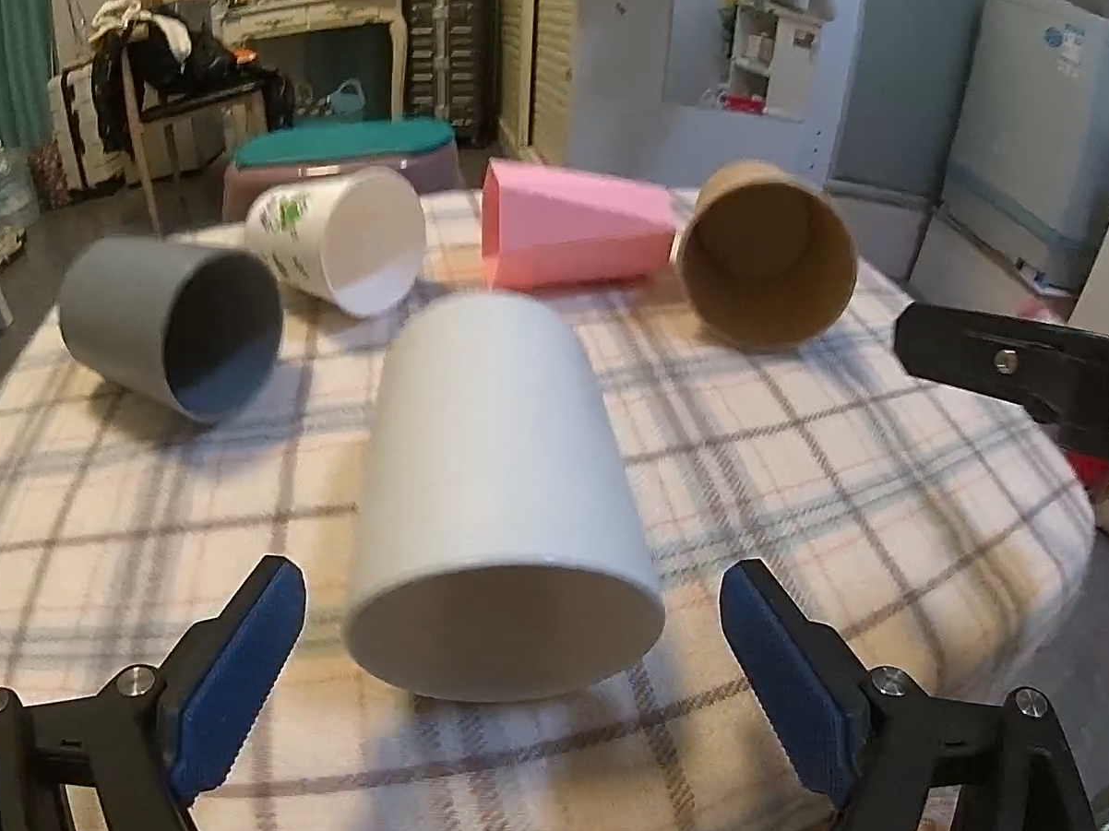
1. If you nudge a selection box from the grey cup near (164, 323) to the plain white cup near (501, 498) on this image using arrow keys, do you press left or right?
Right
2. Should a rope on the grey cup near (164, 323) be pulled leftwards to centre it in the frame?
No
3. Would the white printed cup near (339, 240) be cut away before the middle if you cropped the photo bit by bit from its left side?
Yes
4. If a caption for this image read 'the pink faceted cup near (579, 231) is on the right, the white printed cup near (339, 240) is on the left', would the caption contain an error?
No
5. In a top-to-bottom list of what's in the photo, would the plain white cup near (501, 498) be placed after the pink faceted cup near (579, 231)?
Yes
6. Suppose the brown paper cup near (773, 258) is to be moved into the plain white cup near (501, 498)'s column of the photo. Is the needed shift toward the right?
No
